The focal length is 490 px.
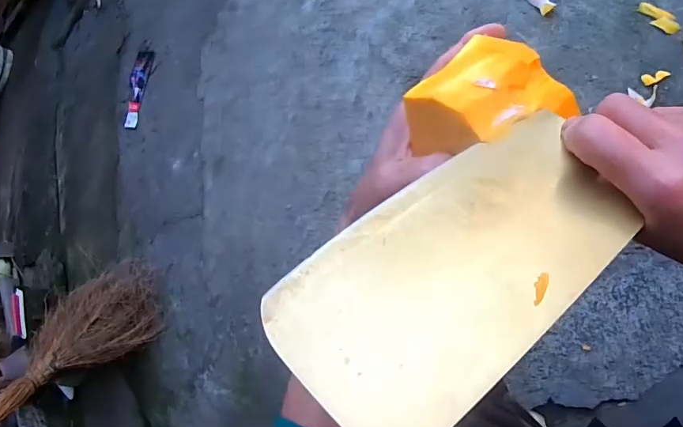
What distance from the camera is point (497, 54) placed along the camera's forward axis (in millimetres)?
237

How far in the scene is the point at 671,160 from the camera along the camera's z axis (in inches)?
6.28

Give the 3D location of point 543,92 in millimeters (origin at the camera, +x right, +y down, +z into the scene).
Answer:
(102, -65, 234)

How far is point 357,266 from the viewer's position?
0.180 meters

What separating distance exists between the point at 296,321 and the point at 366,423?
44mm

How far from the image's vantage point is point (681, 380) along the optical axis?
0.445m

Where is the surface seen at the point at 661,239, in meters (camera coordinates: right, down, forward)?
(0.138, 0.011, 0.179)

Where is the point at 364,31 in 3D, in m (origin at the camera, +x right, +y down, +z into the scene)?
(0.021, -0.284, 0.740)

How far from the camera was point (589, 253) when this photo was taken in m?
0.171

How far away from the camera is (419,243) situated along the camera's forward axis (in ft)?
0.604

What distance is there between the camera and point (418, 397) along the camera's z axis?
5.73 inches

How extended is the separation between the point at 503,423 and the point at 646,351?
0.920 feet

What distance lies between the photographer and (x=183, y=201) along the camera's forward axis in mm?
958

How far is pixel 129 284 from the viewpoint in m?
0.929
